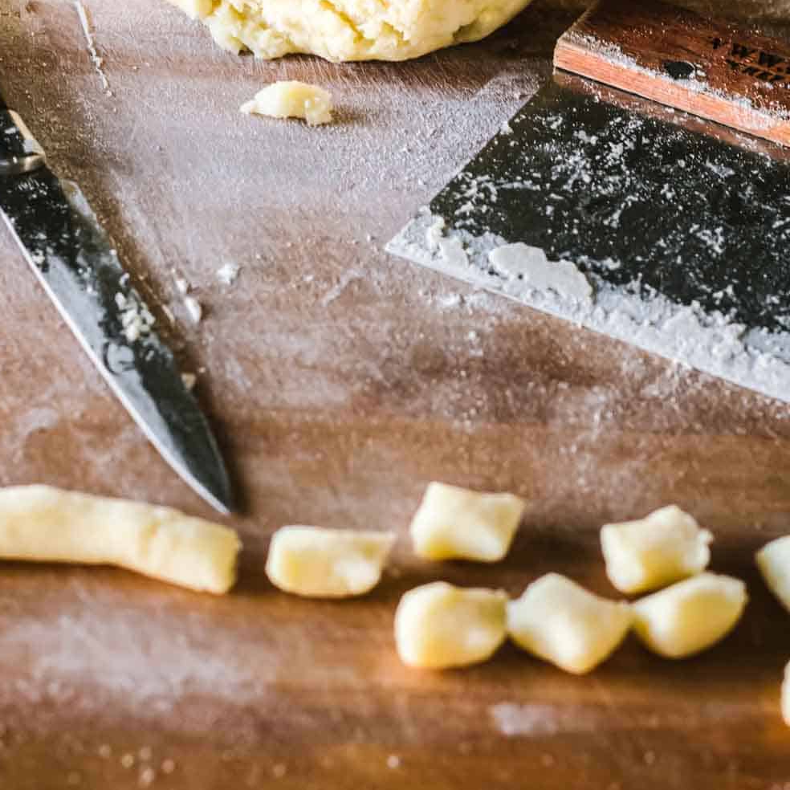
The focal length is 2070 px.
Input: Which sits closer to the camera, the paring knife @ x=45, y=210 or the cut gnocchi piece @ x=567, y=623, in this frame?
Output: cut gnocchi piece
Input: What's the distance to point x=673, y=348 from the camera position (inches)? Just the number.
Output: 18.7
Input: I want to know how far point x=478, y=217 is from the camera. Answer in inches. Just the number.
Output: 19.9
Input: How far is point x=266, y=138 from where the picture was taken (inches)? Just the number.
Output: 21.2
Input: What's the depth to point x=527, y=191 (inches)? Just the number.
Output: 20.1
